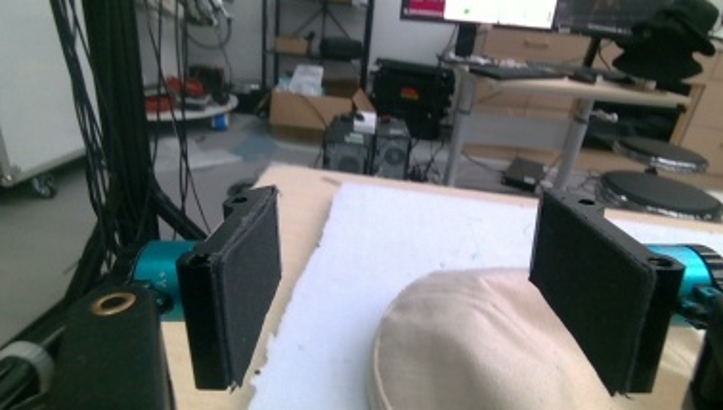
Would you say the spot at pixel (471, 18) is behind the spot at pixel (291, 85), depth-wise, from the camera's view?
No
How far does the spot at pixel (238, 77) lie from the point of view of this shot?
3.14 metres
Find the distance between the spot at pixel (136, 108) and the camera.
1.06 metres
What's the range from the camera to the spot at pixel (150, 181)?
1.13 metres
